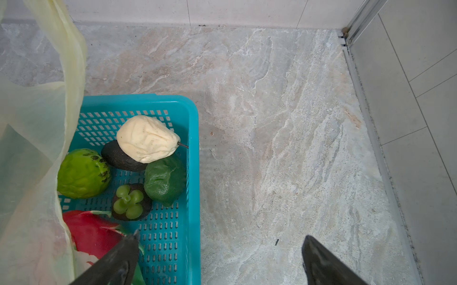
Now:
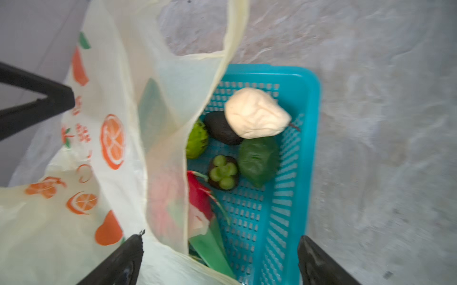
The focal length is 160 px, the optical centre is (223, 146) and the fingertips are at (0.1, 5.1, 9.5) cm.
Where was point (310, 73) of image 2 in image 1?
[188, 100]
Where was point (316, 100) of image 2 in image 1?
[195, 121]
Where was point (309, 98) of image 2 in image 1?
[189, 121]
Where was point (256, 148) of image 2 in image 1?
[158, 170]
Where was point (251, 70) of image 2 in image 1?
[139, 100]
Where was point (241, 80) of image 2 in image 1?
[132, 109]
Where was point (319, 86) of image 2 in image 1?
[196, 110]
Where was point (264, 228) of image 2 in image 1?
[182, 244]
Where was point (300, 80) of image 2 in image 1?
[181, 105]
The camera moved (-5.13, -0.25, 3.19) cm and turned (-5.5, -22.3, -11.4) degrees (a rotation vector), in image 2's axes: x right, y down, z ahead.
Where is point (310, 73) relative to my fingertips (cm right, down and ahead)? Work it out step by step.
Match in image 1: (188, 100)
Lens distortion: small
With the camera's turn undone = (188, 100) rotated by (5.5, 22.3, 11.4) degrees = (262, 83)
Disparity in x = 262 - 310 = -48 px
Pixels from centre = 262 - 223 = 39 px
Depth = (focal length * move right - pixels from centre * move ahead) / disparity = (160 * (-5.13) - 39 * 3.19) / (-48) = (-820.8 - 124.41) / (-48) = -945.21 / (-48) = 19.7 cm
Right of the camera: about 10.8 cm
Down from the camera: about -8.4 cm
Offset = (right, down, depth) - fingertips = (10.8, -8.4, 19.7) - (0.1, 5.1, 9.5) = (10.7, -13.5, 10.2) cm
Between the fingers? no
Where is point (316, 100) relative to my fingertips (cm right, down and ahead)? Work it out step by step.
Match in image 1: (195, 121)
Lens distortion: small
With the camera's turn undone = (195, 121) rotated by (5.5, 22.3, 11.4) degrees = (265, 106)
Disparity in x = 265 - 316 = -51 px
Pixels from centre = 265 - 223 = 42 px
Depth = (focal length * move right - pixels from centre * move ahead) / disparity = (160 * (-5.13) - 42 * 3.19) / (-51) = (-820.8 - 133.98) / (-51) = -954.78 / (-51) = 18.7 cm
Right of the camera: about 10.8 cm
Down from the camera: about -5.1 cm
Offset = (right, down, depth) - fingertips = (10.8, -5.1, 18.7) - (0.1, 5.1, 9.5) = (10.7, -10.2, 9.2) cm
Between the fingers? no
